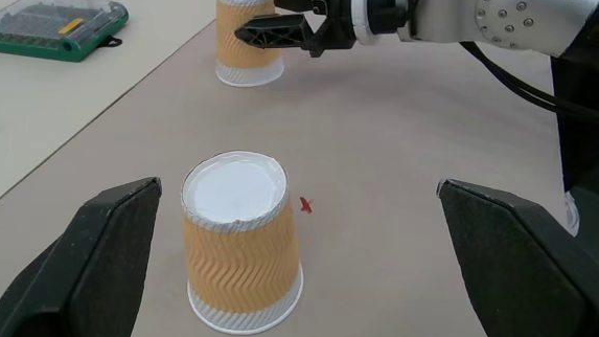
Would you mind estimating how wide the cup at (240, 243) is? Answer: 5.7 cm
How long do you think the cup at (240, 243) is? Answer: 10.1 cm
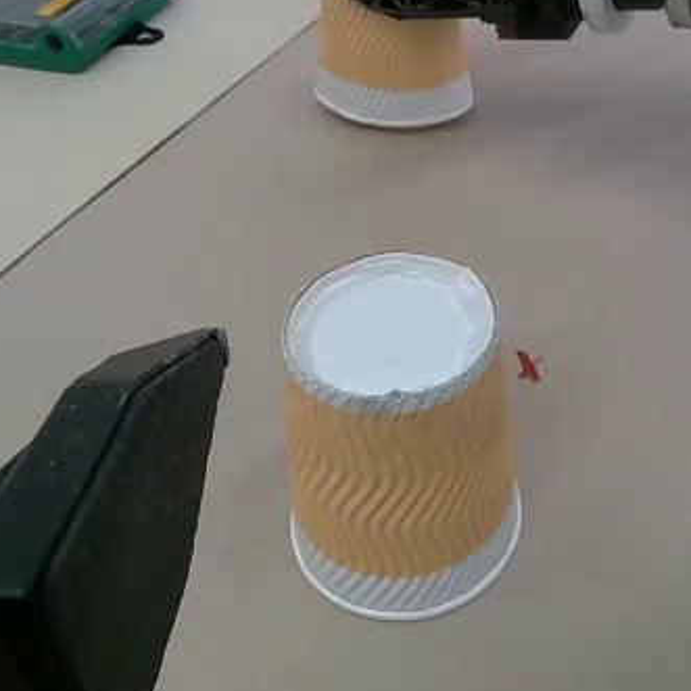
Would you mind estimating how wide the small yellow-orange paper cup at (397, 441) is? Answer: 5.6 cm
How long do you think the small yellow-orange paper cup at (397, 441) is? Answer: 9.9 cm
